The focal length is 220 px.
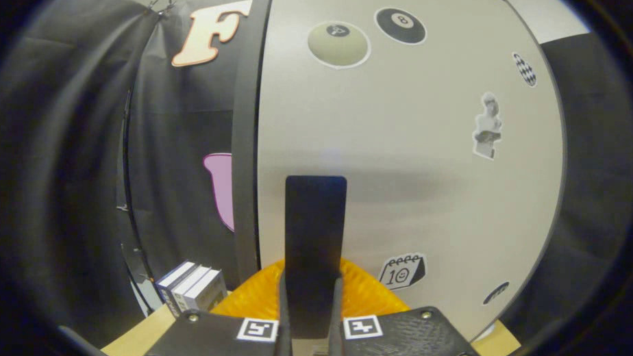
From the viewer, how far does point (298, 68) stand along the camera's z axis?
126 mm

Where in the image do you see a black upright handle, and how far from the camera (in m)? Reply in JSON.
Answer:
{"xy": [314, 225], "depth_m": 0.113}

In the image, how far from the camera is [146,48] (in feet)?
1.674

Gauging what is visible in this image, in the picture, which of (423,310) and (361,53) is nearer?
(423,310)

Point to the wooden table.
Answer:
(133, 341)

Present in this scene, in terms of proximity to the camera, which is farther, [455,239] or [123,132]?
[123,132]

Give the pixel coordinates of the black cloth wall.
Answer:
(75, 157)

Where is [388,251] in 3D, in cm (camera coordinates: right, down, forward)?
(5.3, 6.2, 15.1)

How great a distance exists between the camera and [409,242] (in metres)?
0.152

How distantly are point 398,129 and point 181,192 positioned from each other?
2.030 feet

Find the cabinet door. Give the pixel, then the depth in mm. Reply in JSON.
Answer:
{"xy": [403, 143], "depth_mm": 140}

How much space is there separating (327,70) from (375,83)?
0.106ft

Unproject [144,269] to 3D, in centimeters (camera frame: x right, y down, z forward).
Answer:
(-60.4, 37.8, 55.7)

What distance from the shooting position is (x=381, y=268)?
0.152 meters

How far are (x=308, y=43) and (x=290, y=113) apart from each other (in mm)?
59

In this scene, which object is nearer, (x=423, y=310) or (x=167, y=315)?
(x=423, y=310)

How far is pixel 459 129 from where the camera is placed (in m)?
0.142

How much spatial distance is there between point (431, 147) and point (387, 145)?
0.035 metres

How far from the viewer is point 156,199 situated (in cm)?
55.6

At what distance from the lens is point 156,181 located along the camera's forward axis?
553 millimetres

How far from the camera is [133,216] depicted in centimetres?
54.0
